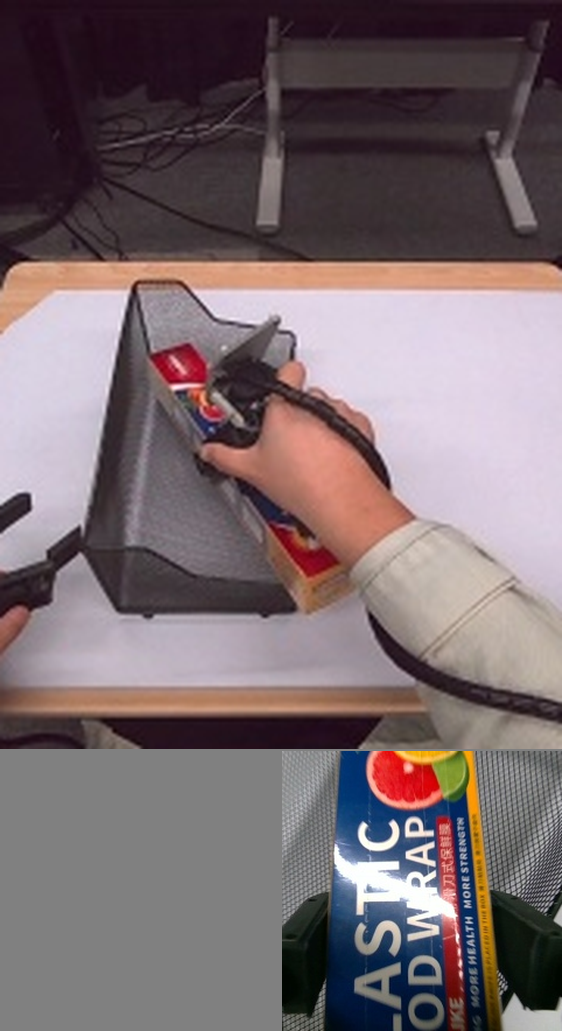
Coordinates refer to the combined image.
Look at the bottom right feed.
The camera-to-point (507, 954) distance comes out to 3.3 inches.
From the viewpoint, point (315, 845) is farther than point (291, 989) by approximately 4.9 inches.
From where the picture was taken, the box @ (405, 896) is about 2.8 inches away.
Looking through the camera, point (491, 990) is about 2.8 inches away.
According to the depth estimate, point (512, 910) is 3.2 inches from the camera.
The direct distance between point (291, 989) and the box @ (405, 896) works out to 1.6 inches.
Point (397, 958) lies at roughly 2.6 inches from the camera.
